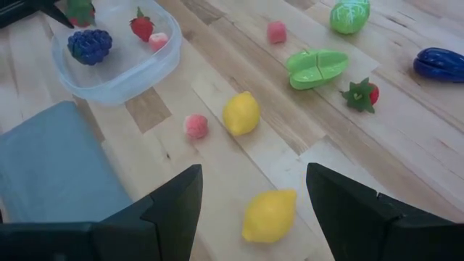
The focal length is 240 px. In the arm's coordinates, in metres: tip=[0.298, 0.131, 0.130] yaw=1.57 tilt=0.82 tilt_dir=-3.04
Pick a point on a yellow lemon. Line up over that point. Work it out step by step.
Yellow lemon: at (270, 216)
Going straight down, the gripper lands at: (258, 209)
Gap right in the image ≈ 0.009 m
Gap up in the image ≈ -0.006 m
Image right, in the arm's axes = (cos(yaw), sin(yaw)) = (cos(1.57), sin(1.57)) = (0.001, 1.000)
Image up, in the arm's axes = (-sin(yaw), cos(yaw)) = (-1.000, 0.001)
Move = gap right · image right + gap up · image up = 0.009 · (0.001, 1.000) + (-0.006) · (-1.000, 0.001) = (0.006, 0.009) m
Target = tip + move = (0.298, 0.131) + (0.006, 0.009) = (0.304, 0.140) m
Length of the move = √(0.006² + 0.009²) = 0.011 m
Already lined up (within 0.02 m)? 0.011 < 0.02, so yes
